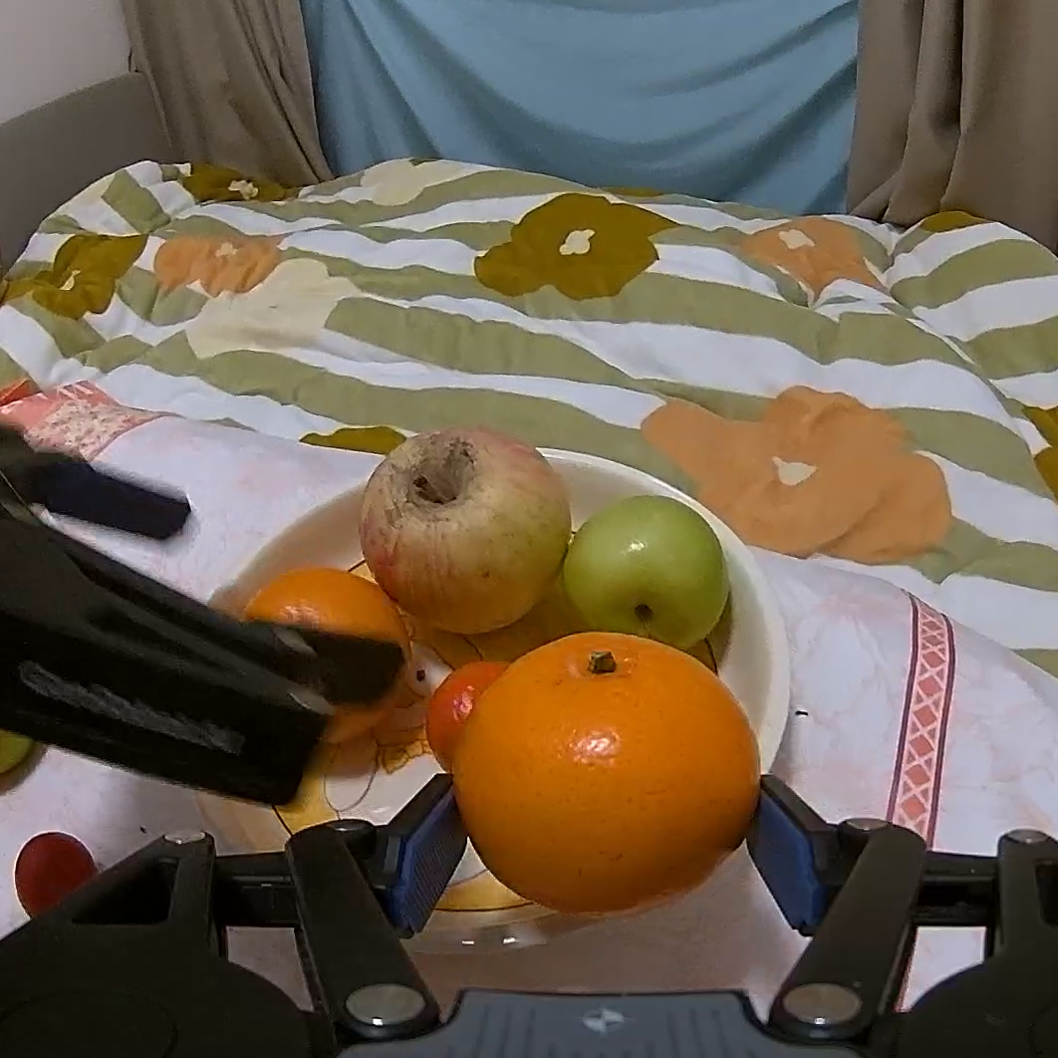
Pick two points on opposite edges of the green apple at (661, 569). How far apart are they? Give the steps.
Physical size ≈ 5.3 cm
Edge pixels: (568, 549), (729, 585)
Size in the image = √((729 - 568)² + (585 - 549)²) = 165 px
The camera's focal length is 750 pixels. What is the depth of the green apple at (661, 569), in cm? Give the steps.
Distance from the camera = focal length × physical size / size in the image = 750 × 5.3 / 165 = 24.1 cm
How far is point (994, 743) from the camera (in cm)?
23.5
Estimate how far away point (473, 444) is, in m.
0.240
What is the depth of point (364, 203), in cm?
111.8
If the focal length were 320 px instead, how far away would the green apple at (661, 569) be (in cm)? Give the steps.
Distance from the camera = focal length × physical size / size in the image = 320 × 5.3 / 165 = 10.3 cm
